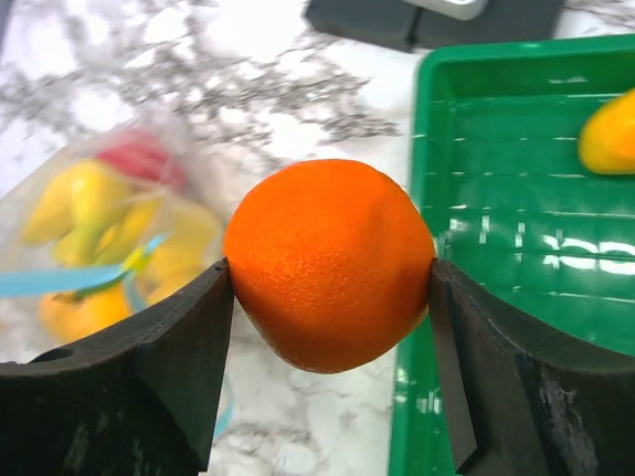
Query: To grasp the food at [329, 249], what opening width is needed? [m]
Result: Approximately 0.062 m.
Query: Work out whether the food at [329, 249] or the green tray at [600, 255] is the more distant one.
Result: The green tray.
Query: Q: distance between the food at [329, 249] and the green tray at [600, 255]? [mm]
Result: My estimate is 248 mm.
